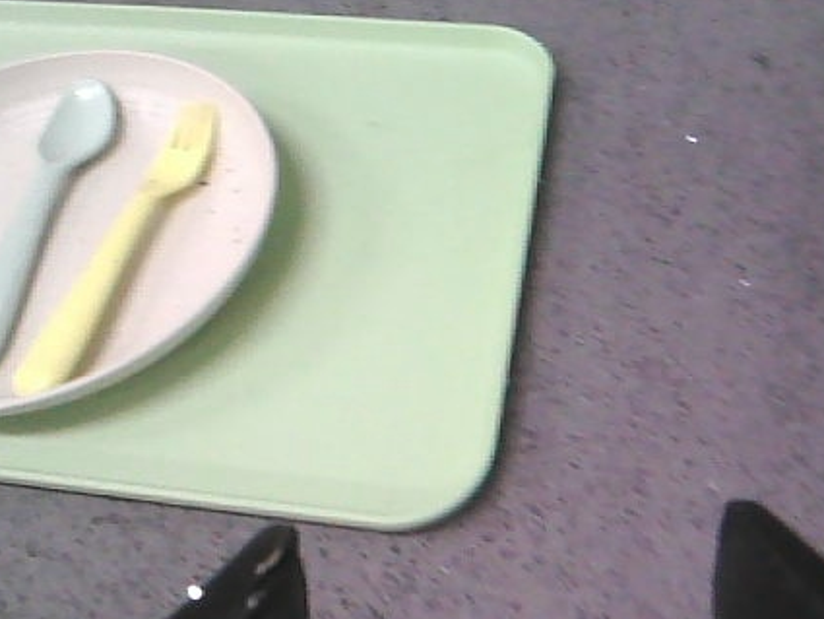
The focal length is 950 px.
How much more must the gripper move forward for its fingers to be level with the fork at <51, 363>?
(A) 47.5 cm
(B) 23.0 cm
B
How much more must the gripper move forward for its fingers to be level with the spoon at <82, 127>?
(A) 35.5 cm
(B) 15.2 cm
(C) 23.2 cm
A
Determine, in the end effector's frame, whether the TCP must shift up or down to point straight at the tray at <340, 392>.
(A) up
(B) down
B
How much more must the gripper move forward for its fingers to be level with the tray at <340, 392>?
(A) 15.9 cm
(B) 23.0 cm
B
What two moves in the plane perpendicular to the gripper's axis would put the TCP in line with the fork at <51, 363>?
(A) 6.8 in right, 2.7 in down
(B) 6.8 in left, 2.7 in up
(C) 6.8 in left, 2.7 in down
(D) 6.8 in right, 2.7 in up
C
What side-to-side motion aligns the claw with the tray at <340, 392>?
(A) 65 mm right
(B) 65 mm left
B
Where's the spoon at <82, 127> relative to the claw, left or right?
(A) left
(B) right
A
